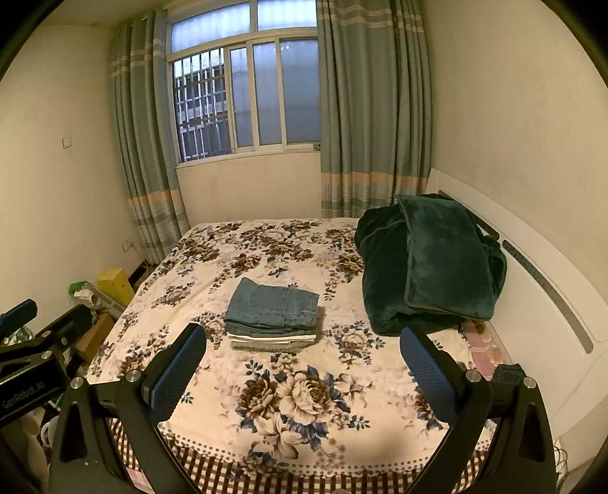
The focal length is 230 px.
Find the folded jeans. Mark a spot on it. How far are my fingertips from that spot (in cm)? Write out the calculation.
Where the fingertips would meet: at (307, 320), depth ≈ 12.9 cm
Folded jeans: at (273, 303), depth ≈ 79.6 cm
Forward = object depth - fingertip depth = 79.6 - 12.9 = 66.7 cm
Right of the fingertips ≈ -11.3 cm
Down from the fingertips ≈ 12.7 cm
Distance = √(forward² + right² + down²) = √(66.7² + (-11.3)² + 12.7²) = 68.8 cm
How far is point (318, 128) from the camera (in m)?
1.638
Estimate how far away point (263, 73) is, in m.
1.395
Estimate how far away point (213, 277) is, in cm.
114.2
